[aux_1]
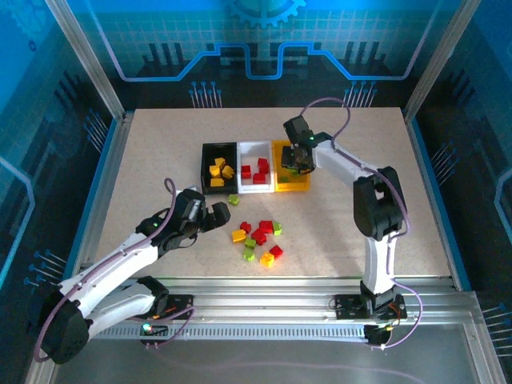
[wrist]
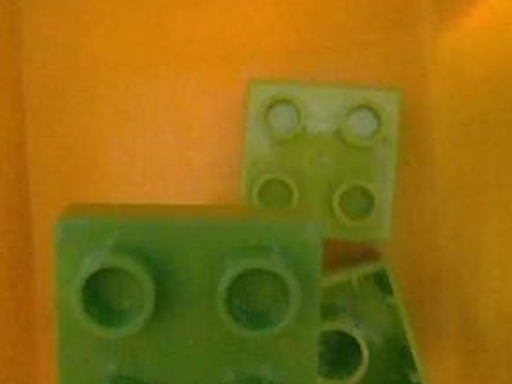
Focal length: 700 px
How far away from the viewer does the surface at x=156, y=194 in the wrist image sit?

The camera is 0.166 m from the surface at x=156, y=194 in the wrist image.

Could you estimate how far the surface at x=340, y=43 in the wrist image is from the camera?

Approximately 0.162 m.

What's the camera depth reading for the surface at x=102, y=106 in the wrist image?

Maybe 0.166 m.

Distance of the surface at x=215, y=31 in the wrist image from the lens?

Its depth is about 0.164 m.

